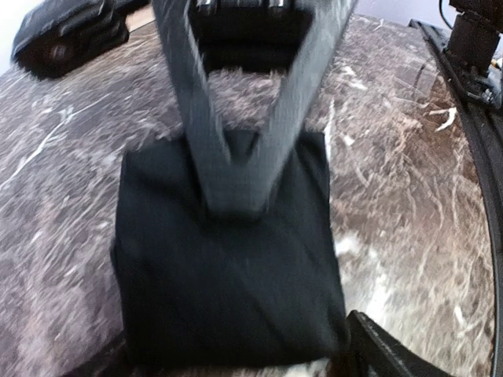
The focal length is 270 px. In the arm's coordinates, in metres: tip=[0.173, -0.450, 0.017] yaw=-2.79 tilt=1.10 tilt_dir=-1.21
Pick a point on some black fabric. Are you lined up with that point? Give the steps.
Black fabric: pixel (194, 269)
Where the gripper would land if lowered straight down: (251, 332)
Gap right in the image ≈ -0.012 m
Gap up in the image ≈ 0.007 m
Image right, in the arm's axes = (cos(yaw), sin(yaw)) = (cos(-2.79), sin(-2.79)) = (-0.939, -0.344)
Image up, in the arm's axes = (-sin(yaw), cos(yaw)) = (0.344, -0.939)
Move = gap right × image right + gap up × image up = -0.012 × (-0.939, -0.344) + 0.007 × (0.344, -0.939) = (0.014, -0.002) m
Goal = tip + move = (0.173, -0.450) + (0.014, -0.002) = (0.187, -0.452) m
Distance to move = √(0.014² + (-0.002)²) = 0.014 m
Lined up (within 0.02 m)? 0.014 < 0.02, so yes
